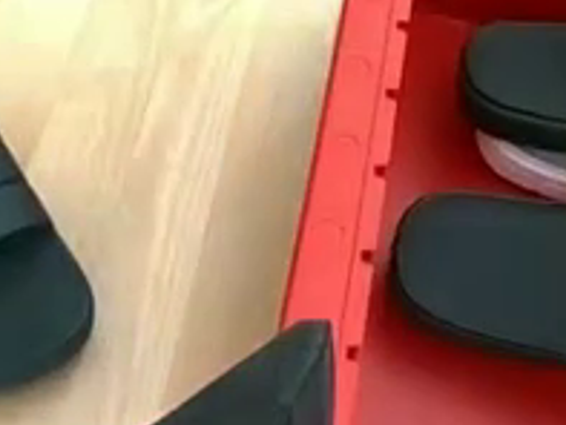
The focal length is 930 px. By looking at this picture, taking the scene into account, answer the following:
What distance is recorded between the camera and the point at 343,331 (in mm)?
264

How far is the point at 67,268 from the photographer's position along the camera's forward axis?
1.449 feet

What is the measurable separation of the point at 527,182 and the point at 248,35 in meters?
0.186

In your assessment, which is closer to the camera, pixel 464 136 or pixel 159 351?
pixel 159 351

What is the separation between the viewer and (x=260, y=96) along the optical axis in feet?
1.777

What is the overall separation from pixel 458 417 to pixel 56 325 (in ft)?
0.641

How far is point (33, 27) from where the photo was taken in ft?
1.745

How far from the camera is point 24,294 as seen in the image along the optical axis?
0.429 m

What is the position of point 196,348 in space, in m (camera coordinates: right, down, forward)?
(-0.040, 0.066, 0.463)

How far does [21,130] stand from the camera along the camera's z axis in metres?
0.500

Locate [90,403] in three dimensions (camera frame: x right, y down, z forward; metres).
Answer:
(-0.085, 0.087, 0.441)

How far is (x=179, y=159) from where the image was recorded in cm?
51.2

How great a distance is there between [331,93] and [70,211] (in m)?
0.223

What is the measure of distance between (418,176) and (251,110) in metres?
0.101

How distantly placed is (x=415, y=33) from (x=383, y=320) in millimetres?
196

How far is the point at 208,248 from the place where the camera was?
19.27 inches

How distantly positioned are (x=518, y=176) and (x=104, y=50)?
242 mm

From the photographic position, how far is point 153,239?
0.486 metres

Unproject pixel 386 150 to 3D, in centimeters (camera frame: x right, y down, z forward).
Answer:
(3.4, -2.0, 30.1)
